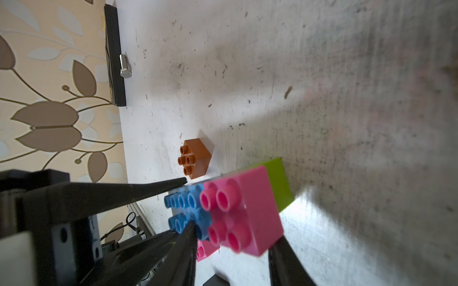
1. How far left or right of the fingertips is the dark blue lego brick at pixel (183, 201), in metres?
Left by 0.03 m.
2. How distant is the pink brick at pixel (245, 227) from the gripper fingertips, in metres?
About 0.03 m.
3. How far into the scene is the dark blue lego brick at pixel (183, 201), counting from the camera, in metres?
About 0.10 m.
